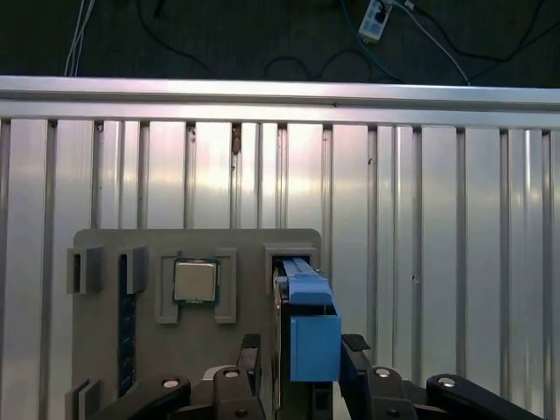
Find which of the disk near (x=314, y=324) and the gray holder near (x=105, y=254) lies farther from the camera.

the gray holder

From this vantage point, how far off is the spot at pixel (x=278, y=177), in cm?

30.3 cm

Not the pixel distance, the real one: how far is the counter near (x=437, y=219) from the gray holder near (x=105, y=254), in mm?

286 mm

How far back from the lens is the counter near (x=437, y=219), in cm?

30.4 cm

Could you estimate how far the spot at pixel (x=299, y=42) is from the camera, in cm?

115.2 cm

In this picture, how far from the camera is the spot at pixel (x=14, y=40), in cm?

114.3 cm

